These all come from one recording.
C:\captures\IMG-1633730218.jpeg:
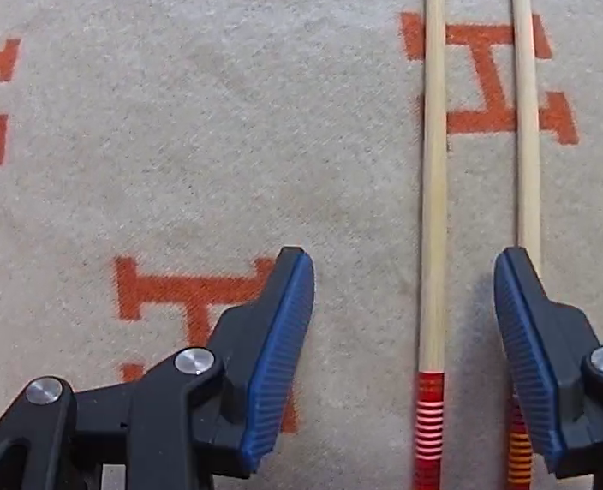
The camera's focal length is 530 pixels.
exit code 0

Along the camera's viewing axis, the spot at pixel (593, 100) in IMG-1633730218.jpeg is 136 mm out.
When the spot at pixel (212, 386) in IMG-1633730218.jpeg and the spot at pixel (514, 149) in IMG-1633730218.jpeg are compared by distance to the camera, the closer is the spot at pixel (212, 386) in IMG-1633730218.jpeg.
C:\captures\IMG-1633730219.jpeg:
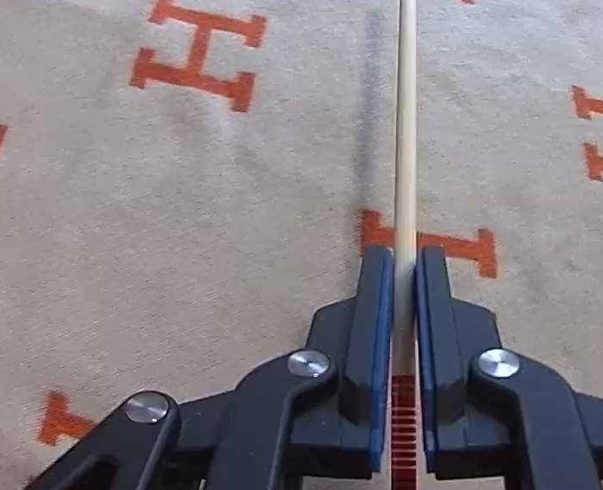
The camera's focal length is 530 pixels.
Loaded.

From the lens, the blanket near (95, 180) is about 163 mm away.
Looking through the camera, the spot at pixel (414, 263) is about 127 mm away.
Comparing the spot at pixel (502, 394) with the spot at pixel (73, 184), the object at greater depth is the spot at pixel (73, 184).
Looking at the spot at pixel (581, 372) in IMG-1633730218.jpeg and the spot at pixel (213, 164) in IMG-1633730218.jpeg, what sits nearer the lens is the spot at pixel (581, 372) in IMG-1633730218.jpeg.
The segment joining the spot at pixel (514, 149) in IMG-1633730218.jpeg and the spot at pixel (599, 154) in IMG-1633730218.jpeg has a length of 27 mm.
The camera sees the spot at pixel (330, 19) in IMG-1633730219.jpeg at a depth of 192 mm.
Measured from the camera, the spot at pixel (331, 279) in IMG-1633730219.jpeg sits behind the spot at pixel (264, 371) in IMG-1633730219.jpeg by 75 mm.
